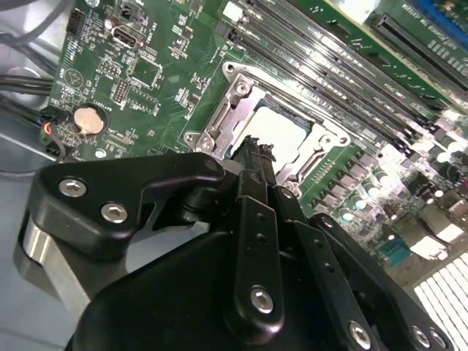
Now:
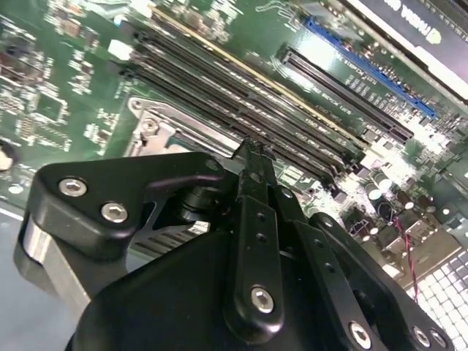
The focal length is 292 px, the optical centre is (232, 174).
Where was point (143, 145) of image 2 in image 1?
[232, 108]
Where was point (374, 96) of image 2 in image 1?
[453, 60]
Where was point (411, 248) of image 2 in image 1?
out of view
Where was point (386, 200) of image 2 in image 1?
[451, 164]
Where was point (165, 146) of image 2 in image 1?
[254, 109]
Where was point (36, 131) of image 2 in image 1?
[129, 96]
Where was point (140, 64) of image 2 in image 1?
[239, 29]
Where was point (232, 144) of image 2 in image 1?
[316, 108]
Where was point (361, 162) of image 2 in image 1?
[436, 123]
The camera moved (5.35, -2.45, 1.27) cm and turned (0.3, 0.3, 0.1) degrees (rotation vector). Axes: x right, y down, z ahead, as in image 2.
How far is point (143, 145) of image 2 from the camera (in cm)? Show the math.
Match in image 1: (232, 108)
Lens distortion: small
With the camera's turn undone = (232, 108) rotated by (-0.3, -0.3, -0.1) degrees = (230, 110)
Parallax in x = 230 - 143 = 87 px
Pixels from centre = 230 - 232 = -2 px
Depth = (focal length · move right - pixels from centre · move ahead) / parallax = (292 · 5.35 - (-2) · 1.27) / 87 = (1562.2 - (-2.54)) / 87 = 1564.74 / 87 = 18.0 cm
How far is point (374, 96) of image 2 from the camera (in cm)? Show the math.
Match in image 1: (453, 60)
Lens distortion: small
With the camera's turn undone = (453, 60) rotated by (-0.3, -0.3, -0.1) degrees = (450, 62)
Parallax in x = 450 - 374 = 76 px
Pixels from centre = 450 - 232 = 218 px
Depth = (focal length · move right - pixels from centre · move ahead) / parallax = (292 · 5.35 - 218 · 1.27) / 76 = (1562.2 - 276.86) / 76 = 1285.34 / 76 = 16.9 cm
